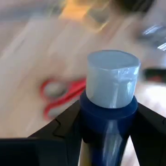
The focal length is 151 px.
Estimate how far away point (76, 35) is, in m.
0.260
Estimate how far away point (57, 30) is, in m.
0.243
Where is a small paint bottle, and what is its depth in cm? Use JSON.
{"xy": [111, 92], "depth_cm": 7.4}
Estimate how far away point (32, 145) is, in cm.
3.5
